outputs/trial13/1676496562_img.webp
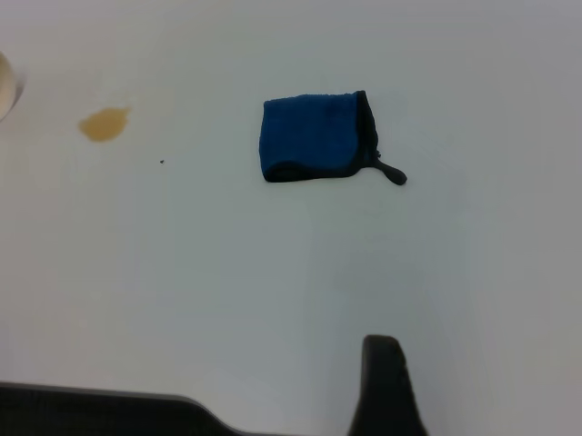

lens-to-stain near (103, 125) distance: 25 inches.
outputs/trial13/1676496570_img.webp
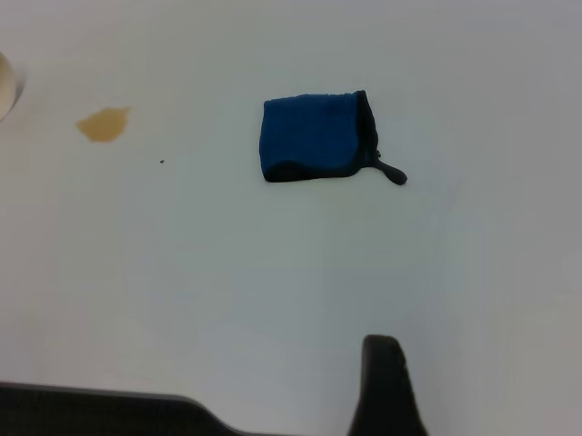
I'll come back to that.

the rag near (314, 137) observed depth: 23 inches.
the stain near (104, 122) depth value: 25 inches.
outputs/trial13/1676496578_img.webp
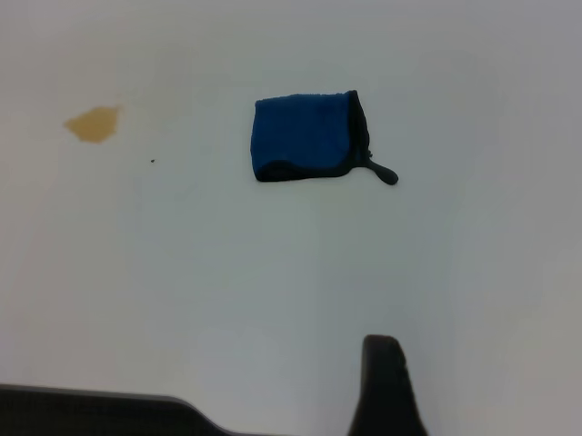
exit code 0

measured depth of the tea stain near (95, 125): 25 inches.
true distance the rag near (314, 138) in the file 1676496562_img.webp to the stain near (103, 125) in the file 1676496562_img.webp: 10 inches.
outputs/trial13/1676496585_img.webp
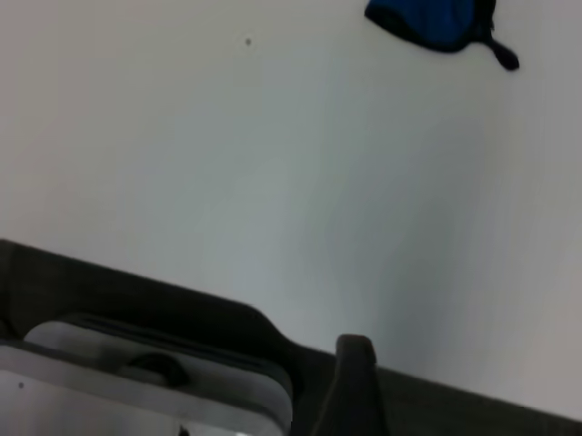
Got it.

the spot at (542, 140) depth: 20 inches.
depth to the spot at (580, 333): 20 inches.
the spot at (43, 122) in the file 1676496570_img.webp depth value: 25 inches.
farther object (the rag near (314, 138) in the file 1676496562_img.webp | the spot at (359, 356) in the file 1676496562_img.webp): The rag near (314, 138) in the file 1676496562_img.webp.
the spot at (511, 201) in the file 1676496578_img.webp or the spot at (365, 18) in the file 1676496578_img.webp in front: The spot at (511, 201) in the file 1676496578_img.webp.
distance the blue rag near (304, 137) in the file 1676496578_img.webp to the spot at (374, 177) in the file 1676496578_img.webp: 3 inches.
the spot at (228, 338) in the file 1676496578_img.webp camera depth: 19 inches.
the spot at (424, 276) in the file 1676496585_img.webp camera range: 20 inches.
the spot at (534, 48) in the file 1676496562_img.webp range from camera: 26 inches.
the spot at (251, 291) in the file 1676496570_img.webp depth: 20 inches.
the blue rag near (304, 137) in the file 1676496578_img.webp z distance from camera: 23 inches.
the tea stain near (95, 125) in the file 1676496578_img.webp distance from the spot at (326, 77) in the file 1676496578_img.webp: 11 inches.
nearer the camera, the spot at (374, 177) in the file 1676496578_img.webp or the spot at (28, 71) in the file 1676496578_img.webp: The spot at (374, 177) in the file 1676496578_img.webp.
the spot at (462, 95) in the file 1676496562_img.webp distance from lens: 25 inches.
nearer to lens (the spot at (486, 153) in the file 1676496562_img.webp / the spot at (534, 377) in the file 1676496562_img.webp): The spot at (534, 377) in the file 1676496562_img.webp.
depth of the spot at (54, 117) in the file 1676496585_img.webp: 21 inches.
